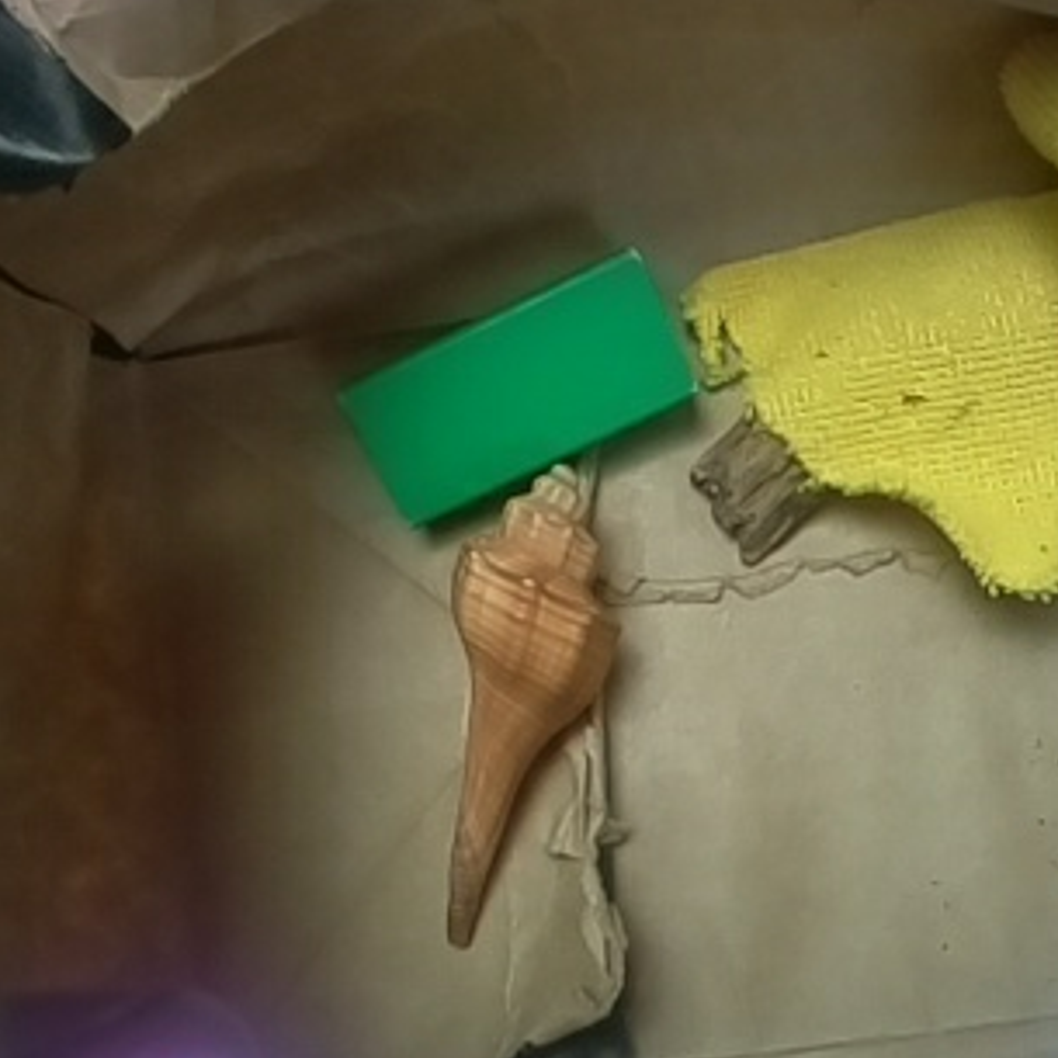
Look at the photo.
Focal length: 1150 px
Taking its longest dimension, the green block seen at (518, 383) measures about 62 mm.
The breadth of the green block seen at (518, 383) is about 29 mm.
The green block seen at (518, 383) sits 209 mm from the camera.
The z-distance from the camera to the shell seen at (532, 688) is 195 mm.
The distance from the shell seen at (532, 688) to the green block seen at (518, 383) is 57 mm.
